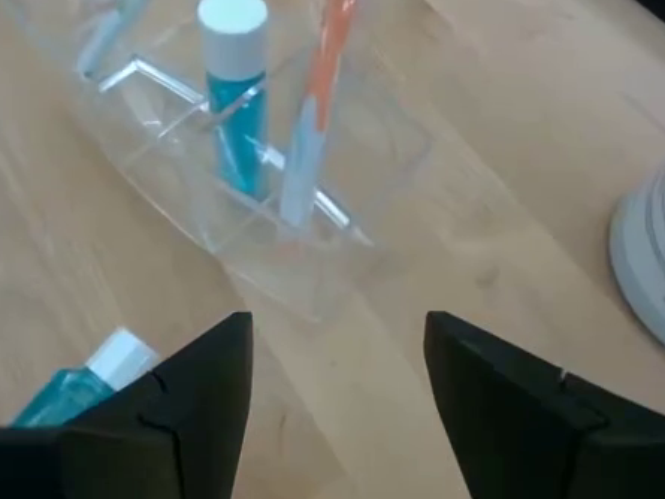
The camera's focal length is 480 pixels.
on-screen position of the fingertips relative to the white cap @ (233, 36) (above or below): below
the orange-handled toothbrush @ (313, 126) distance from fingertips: 3 in
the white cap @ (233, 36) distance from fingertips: 4 in
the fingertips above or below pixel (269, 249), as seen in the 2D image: below
